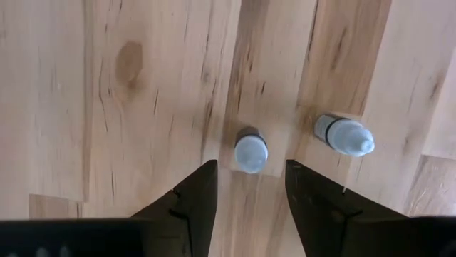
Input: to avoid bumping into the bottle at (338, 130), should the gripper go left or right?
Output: left
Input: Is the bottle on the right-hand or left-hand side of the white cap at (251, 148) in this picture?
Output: right
